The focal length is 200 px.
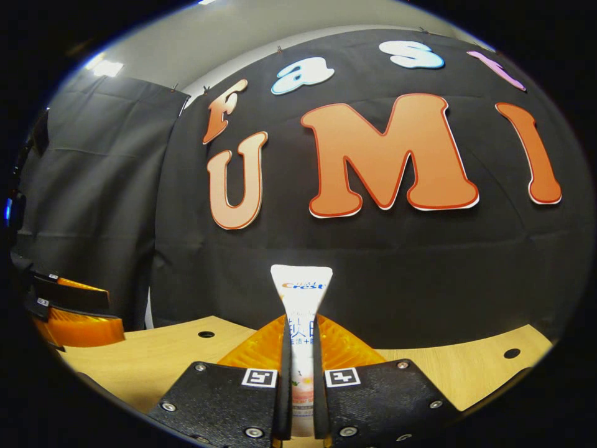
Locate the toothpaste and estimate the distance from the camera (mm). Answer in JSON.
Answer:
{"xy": [301, 323], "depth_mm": 120}

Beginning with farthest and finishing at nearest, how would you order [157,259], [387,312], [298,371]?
[157,259] > [387,312] > [298,371]

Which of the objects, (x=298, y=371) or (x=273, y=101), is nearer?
(x=298, y=371)

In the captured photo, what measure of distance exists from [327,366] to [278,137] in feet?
1.707

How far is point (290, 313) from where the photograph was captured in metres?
0.132

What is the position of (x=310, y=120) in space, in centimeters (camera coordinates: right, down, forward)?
(2.8, -28.1, 41.7)

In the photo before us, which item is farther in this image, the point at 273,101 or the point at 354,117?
the point at 273,101

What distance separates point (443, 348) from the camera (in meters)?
0.260

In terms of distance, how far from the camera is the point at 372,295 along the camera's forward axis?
347mm

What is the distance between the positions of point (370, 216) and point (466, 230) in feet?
0.618

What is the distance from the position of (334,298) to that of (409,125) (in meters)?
0.431

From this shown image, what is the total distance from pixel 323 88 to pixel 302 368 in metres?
0.605

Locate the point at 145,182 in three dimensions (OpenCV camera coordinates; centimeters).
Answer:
(-65.6, -20.8, 65.0)

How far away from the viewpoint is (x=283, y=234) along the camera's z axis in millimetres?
456

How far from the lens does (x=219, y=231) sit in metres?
0.592

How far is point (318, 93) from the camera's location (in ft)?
1.380

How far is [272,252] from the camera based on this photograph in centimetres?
47.5

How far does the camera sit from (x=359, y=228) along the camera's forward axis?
0.364 meters
